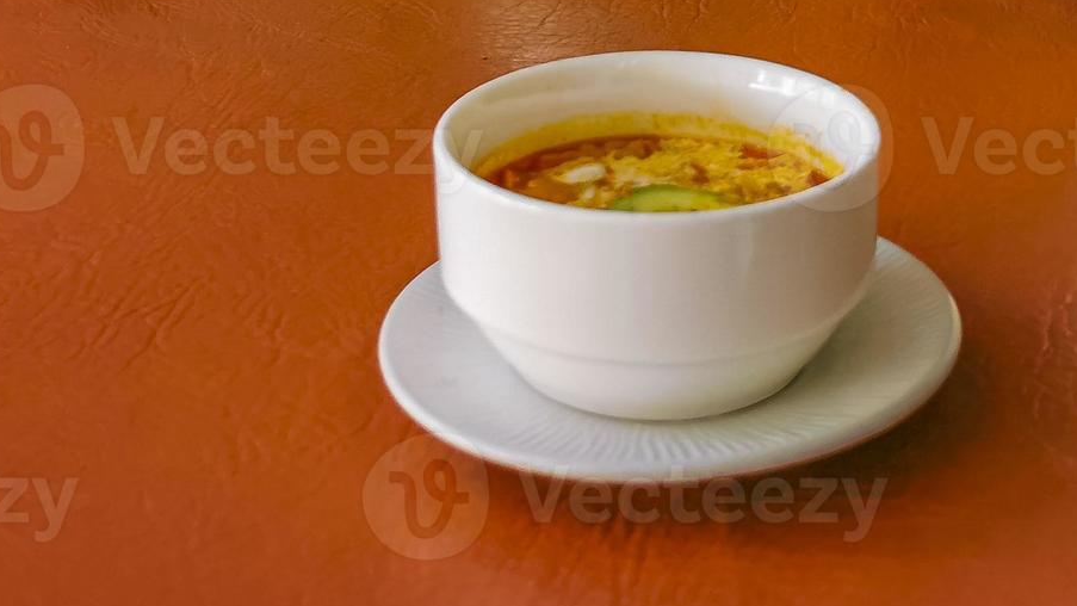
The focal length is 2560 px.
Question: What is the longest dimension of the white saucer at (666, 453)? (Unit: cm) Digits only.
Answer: 14.9

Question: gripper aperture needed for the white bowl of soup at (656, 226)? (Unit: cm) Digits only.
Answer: 11.4

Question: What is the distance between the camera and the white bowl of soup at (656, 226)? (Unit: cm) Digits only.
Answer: 64.6

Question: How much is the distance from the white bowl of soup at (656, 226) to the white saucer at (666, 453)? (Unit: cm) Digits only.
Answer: 6.0

